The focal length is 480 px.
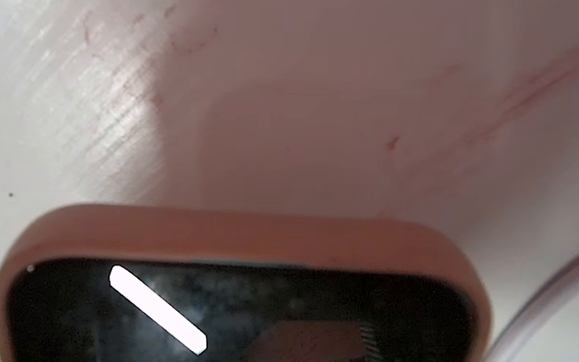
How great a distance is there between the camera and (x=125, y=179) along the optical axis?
0.11 metres

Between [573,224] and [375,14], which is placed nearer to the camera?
[375,14]

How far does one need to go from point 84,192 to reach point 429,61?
79 millimetres

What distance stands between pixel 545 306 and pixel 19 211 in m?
0.13

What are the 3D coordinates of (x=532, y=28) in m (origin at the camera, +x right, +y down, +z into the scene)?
(0.041, -0.025, 0.088)

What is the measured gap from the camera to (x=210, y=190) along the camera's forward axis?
0.11 metres

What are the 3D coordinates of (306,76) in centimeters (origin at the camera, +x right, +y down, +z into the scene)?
(0.3, -1.9, 9.3)

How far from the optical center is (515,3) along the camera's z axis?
0.09 m

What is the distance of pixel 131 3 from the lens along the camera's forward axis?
8.7cm

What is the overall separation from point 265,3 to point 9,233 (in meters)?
0.09

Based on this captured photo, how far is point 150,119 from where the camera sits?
0.326 ft

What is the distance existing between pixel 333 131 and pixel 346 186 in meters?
0.01

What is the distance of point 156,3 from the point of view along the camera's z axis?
0.09 m

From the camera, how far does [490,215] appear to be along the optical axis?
109 mm

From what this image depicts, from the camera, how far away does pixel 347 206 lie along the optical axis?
10.9cm

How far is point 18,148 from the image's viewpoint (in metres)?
0.10

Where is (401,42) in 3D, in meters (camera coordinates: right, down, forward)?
(0.020, -0.024, 0.089)

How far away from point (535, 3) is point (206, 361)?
0.08 metres
